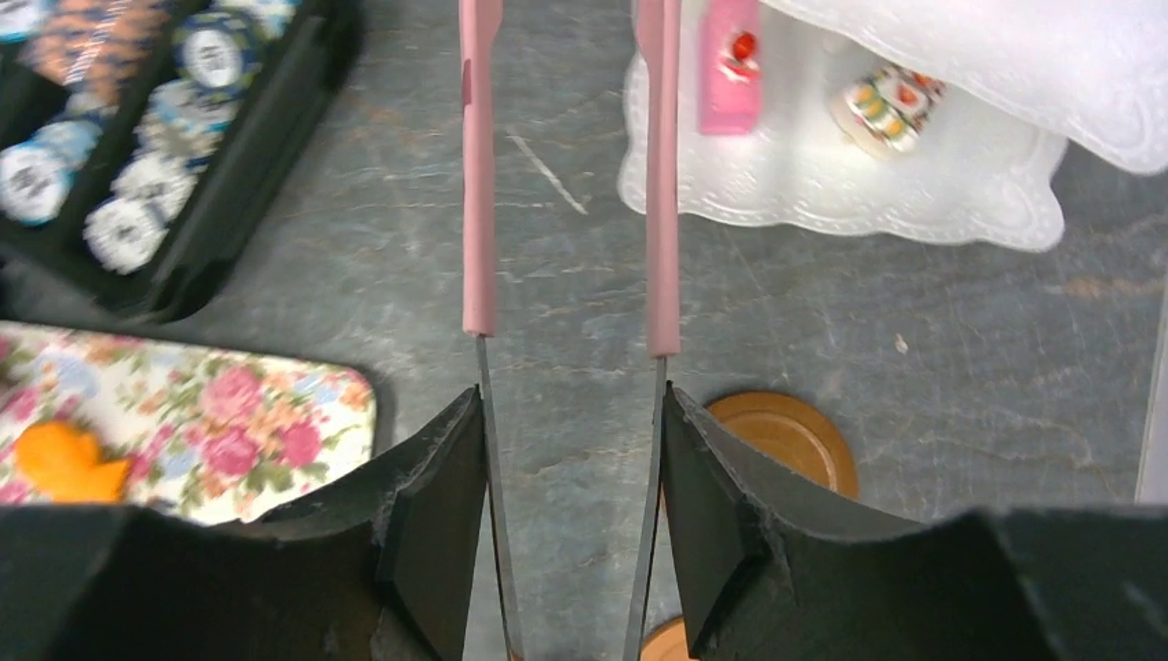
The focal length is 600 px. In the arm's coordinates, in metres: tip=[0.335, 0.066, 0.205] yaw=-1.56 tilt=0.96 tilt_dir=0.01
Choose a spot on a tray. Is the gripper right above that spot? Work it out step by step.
Tray: pixel (241, 427)
Going straight down, the gripper lands at: (576, 386)
Offset right in the image ≈ -0.192 m
Offset up in the image ≈ -0.024 m
Image right, in the arm's axes = (cos(yaw), sin(yaw)) = (cos(-1.56), sin(-1.56)) = (0.011, -1.000)
Image up, in the arm's axes = (-sin(yaw), cos(yaw)) = (1.000, 0.011)
Move = offset right * image right + offset up * image up = -0.192 * (0.011, -1.000) + (-0.024) * (1.000, 0.011) = (-0.026, 0.192) m
Goal = tip + move = (0.335, 0.066) + (-0.026, 0.192) = (0.309, 0.258) m
Distance to move = sqrt((-0.026)^2 + 0.192^2) = 0.194 m
Lined up (within 0.02 m)? 0.194 >= 0.02, so no
